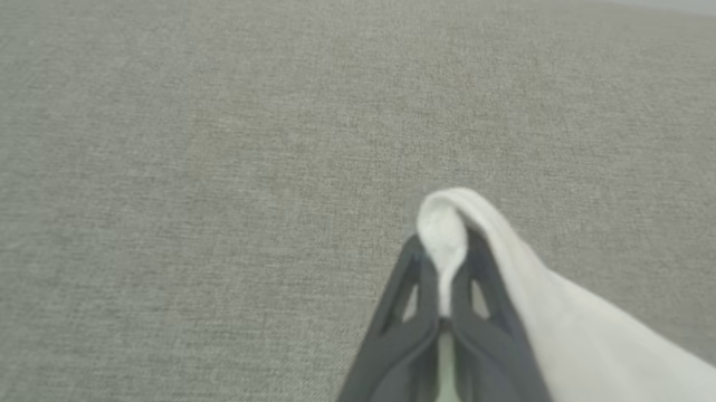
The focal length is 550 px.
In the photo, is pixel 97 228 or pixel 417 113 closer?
pixel 97 228

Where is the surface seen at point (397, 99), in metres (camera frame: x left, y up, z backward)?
(-0.019, 0.049, -0.264)

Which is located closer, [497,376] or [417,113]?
[497,376]

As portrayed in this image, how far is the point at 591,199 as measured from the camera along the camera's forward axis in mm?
214

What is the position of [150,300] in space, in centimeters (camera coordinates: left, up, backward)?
(6.4, -3.2, -18.9)

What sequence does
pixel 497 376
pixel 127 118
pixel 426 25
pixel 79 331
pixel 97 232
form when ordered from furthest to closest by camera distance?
1. pixel 426 25
2. pixel 127 118
3. pixel 97 232
4. pixel 79 331
5. pixel 497 376

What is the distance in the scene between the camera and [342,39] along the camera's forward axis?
0.308 metres

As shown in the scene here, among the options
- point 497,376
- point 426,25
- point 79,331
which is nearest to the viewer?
point 497,376

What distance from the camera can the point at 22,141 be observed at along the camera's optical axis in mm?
246

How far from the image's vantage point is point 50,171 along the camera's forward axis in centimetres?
23.2

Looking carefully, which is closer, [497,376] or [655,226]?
[497,376]

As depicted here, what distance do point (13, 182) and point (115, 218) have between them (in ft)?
0.149

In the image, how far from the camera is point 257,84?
274 mm

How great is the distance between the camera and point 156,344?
179 mm

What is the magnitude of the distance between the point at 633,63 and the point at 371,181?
7.20 inches

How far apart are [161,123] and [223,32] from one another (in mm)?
82

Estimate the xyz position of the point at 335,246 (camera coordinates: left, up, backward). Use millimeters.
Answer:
(7, -16, -202)

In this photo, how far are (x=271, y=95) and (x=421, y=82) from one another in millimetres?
72

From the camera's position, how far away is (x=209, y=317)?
18.4cm

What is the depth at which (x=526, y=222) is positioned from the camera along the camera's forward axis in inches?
8.12

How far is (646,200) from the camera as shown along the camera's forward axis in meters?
0.213

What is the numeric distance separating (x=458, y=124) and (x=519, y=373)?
0.624ft
